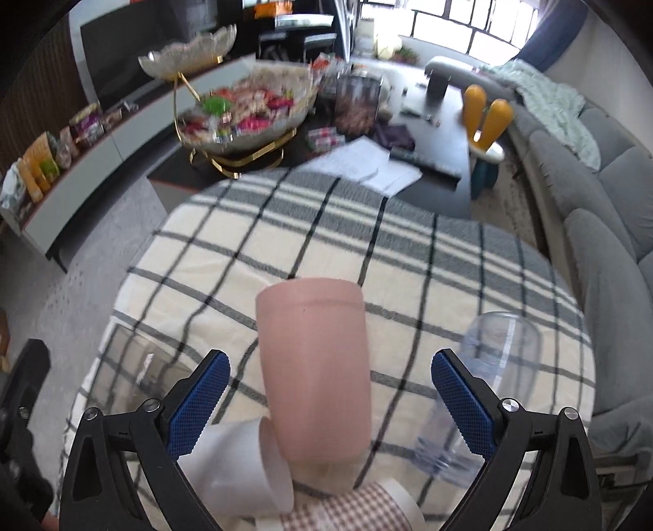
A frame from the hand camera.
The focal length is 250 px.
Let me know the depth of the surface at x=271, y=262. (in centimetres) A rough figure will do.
About 23 centimetres.
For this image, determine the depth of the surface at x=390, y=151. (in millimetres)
It's roughly 463 millimetres from the lens.
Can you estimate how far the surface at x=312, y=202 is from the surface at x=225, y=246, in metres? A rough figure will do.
They're about 0.10 metres apart.
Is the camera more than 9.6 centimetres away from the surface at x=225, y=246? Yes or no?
Yes.
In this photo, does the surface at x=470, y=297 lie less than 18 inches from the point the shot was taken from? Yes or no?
Yes.
